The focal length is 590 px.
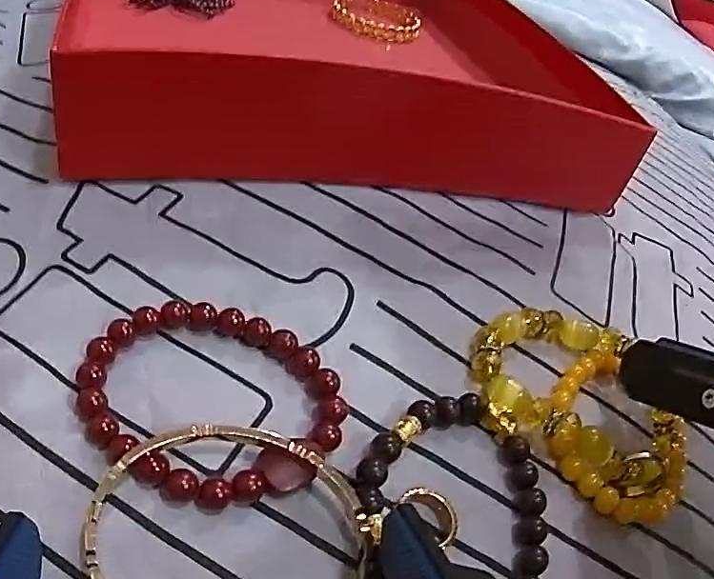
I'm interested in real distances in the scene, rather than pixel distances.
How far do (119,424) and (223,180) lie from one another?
3.92 inches

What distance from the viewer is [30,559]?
8.8 centimetres

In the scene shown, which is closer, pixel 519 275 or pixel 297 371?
pixel 297 371

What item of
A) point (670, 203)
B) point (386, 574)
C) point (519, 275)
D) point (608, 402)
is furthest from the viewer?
point (670, 203)

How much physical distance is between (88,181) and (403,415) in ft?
0.416

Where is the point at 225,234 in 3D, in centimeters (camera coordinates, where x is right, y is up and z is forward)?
(-4.1, 1.7, 18.0)

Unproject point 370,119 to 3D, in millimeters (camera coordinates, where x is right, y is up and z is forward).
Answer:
(6, 57, 193)

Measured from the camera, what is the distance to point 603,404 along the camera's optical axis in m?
0.184

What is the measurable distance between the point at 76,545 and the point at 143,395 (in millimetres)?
41

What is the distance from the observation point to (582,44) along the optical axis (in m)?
0.468

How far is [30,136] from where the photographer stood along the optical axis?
19.0cm

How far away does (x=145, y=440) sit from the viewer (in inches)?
4.92

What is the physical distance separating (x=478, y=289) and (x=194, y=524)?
123 mm

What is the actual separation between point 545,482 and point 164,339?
0.114 m

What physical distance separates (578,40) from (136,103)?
438mm

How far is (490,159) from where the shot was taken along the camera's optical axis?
0.220m

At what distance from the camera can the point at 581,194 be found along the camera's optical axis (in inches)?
9.79

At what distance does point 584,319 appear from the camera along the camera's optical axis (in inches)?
8.23

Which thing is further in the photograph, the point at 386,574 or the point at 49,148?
the point at 49,148

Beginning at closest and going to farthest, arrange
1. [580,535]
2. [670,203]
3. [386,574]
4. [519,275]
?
[386,574] < [580,535] < [519,275] < [670,203]

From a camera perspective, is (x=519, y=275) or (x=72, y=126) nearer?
(x=72, y=126)

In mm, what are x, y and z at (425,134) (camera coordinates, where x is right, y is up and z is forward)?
(26, 55, 204)

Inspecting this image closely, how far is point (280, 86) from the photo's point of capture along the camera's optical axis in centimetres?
17.4
